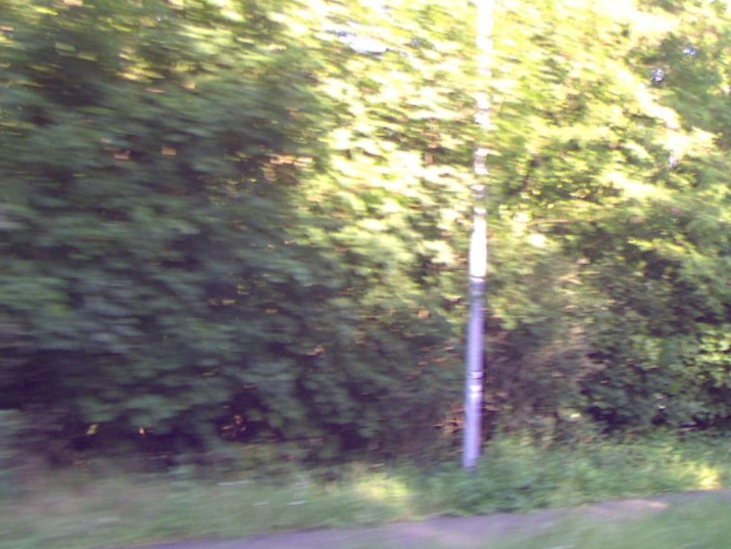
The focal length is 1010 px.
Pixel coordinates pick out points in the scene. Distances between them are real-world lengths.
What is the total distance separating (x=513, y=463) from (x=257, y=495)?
3897 millimetres

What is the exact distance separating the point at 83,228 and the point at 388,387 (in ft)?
16.2

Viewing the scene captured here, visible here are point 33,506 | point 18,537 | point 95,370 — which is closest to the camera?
point 18,537

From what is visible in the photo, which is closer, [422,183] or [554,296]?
[422,183]

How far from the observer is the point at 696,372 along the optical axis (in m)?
18.0

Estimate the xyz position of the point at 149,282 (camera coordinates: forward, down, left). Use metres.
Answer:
(9.51, 0.08, 2.04)

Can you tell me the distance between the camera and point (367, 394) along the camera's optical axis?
43.0ft

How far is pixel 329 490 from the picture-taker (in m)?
10.8

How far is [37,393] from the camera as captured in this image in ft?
35.2

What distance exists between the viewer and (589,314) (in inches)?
583

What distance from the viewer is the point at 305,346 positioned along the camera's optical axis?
11.1m

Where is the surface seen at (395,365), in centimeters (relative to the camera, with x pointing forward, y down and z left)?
(1239, 108, -36)

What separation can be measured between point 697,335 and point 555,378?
12.2ft

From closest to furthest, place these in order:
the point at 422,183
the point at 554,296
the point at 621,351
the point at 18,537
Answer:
the point at 18,537, the point at 422,183, the point at 554,296, the point at 621,351

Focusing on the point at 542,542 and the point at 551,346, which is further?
the point at 551,346

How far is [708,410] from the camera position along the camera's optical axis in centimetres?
1843

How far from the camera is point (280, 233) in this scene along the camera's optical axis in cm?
1025

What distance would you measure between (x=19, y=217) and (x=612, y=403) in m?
11.5

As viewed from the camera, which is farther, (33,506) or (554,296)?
(554,296)

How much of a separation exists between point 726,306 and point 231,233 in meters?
10.9

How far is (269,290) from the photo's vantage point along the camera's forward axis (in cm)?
1142

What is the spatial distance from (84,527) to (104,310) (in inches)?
71.6

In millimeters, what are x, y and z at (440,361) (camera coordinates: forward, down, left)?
(12780, 1055, -927)
